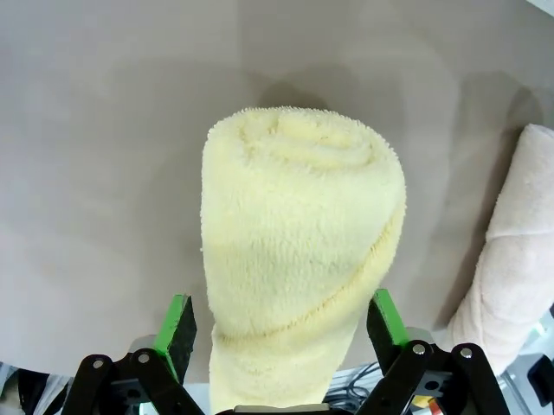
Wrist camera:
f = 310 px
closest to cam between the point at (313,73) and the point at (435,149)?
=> the point at (313,73)
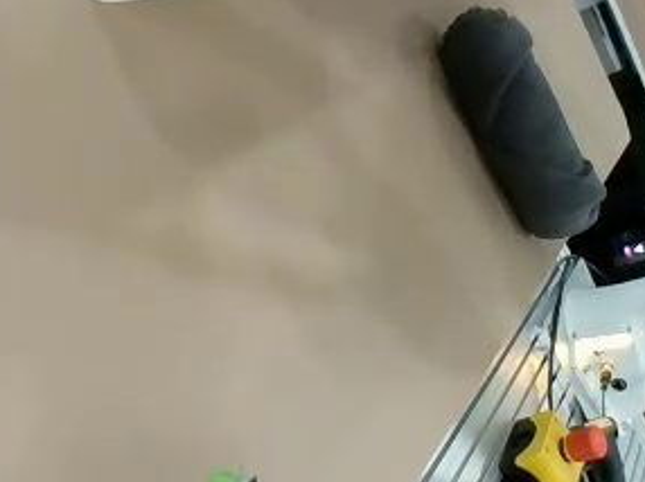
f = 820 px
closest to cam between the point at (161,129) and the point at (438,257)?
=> the point at (161,129)
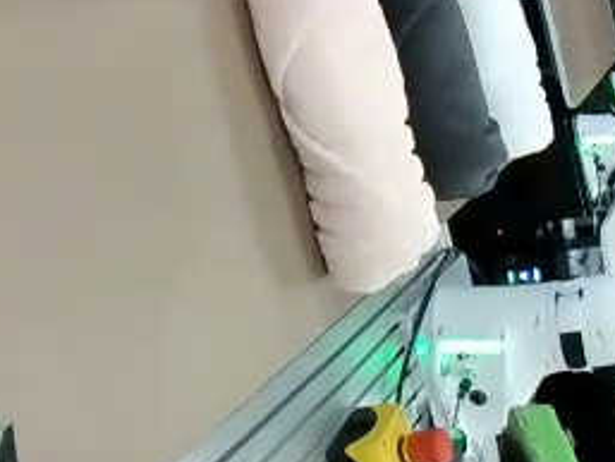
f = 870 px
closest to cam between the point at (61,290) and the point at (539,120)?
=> the point at (61,290)
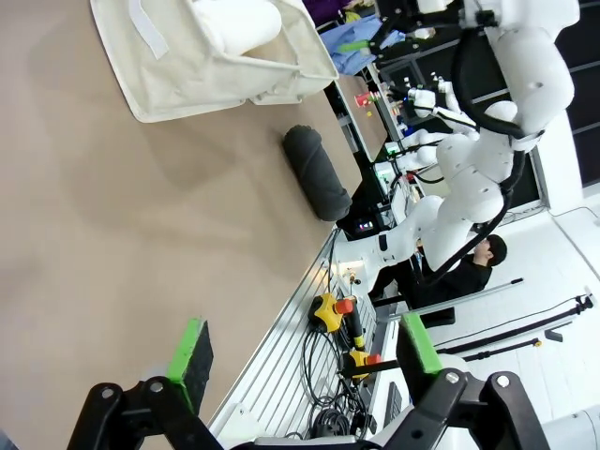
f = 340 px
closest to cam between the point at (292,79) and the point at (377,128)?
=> the point at (292,79)
